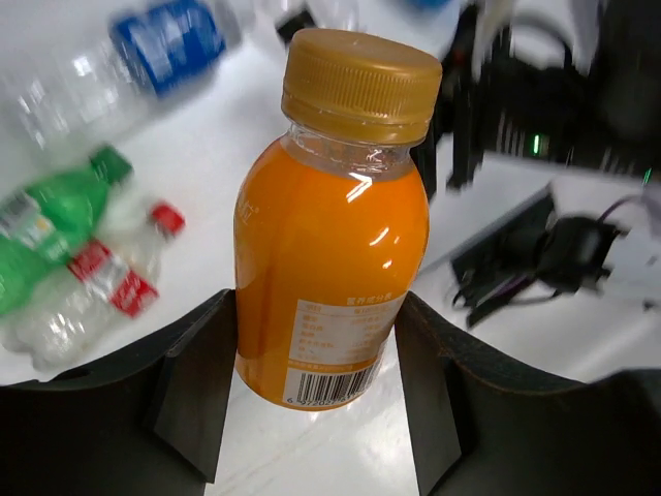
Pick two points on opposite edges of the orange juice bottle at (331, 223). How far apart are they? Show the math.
Actual size: about 11.4 cm
Edge pixels: (272, 402), (392, 42)
Size in the image = sqrt((392 - 272)^2 + (402 - 42)^2) = 379 px
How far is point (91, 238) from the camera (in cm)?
31.7
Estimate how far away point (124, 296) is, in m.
0.324
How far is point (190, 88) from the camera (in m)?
0.370
